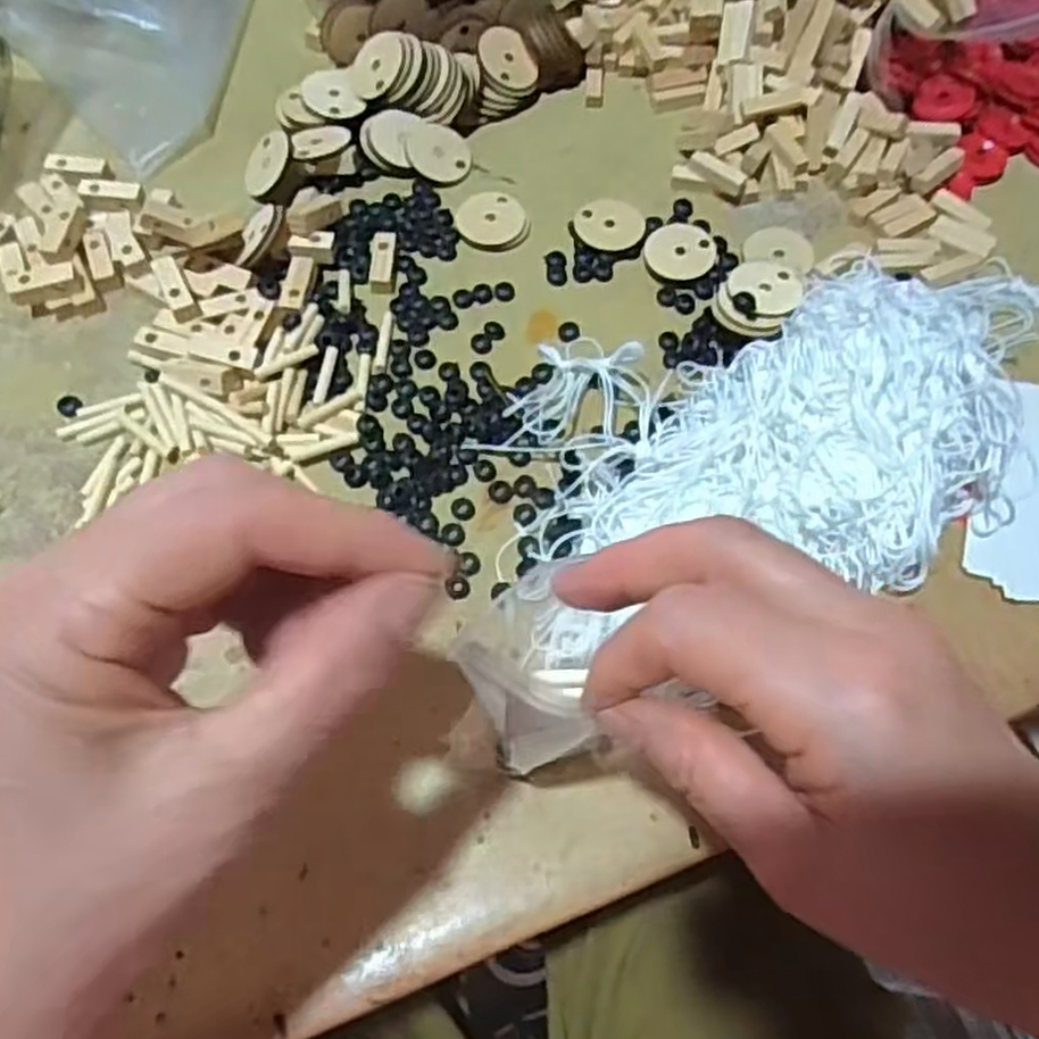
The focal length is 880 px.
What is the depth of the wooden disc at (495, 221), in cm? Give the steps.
Endpoints: (454, 221), (528, 221)
Actual size: about 3.8 cm
Apparent size = 528 - 454 = 74 px
Distance from the camera = focal length * actual size / apparent size = 880 * 3.8 / 74 = 45.2 cm
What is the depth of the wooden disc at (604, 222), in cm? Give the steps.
Endpoints: (571, 225), (645, 225)
Actual size: about 3.8 cm
Apparent size = 645 - 571 = 74 px
Distance from the camera = focal length * actual size / apparent size = 880 * 3.8 / 74 = 45.2 cm
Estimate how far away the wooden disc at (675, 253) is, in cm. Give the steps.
Endpoints: (640, 254), (718, 254)
Actual size: about 3.8 cm
Apparent size = 718 - 640 = 78 px
Distance from the camera = focal length * actual size / apparent size = 880 * 3.8 / 78 = 42.9 cm
